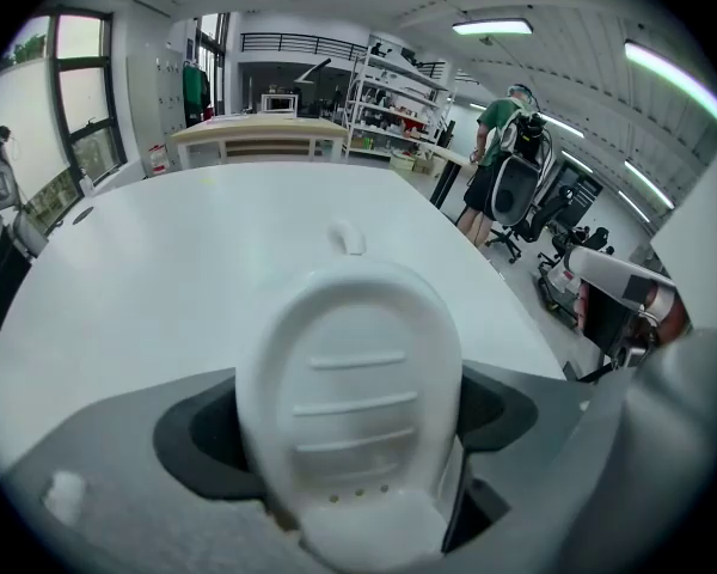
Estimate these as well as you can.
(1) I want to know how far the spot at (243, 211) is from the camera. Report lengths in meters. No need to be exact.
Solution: 0.19
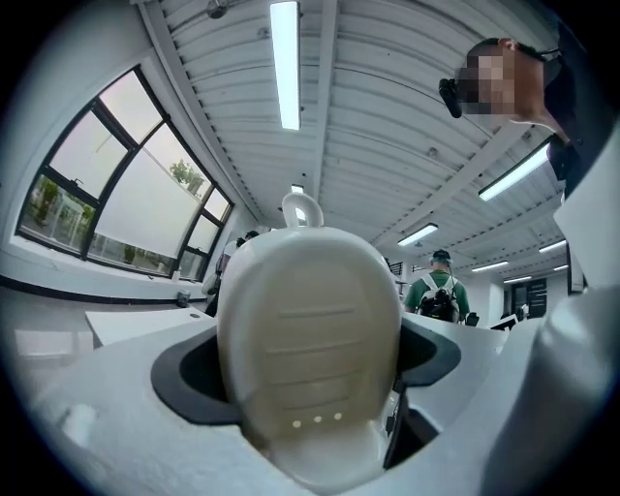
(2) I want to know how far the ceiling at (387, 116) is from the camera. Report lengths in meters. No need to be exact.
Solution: 1.13
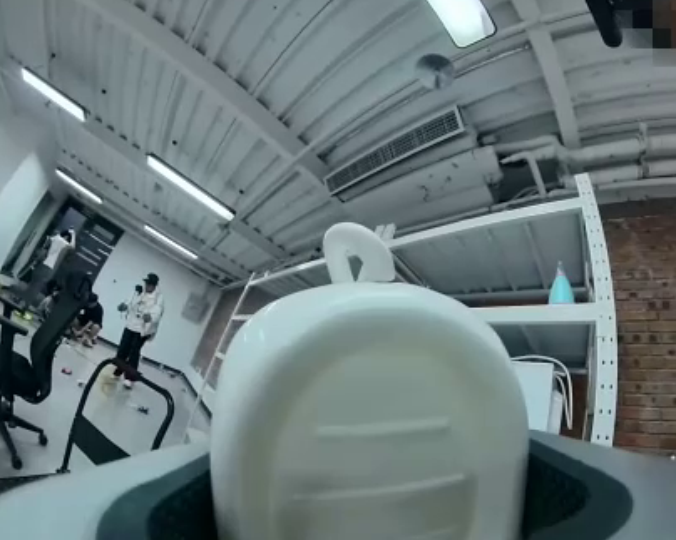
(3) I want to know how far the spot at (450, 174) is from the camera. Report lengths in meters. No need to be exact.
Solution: 1.53
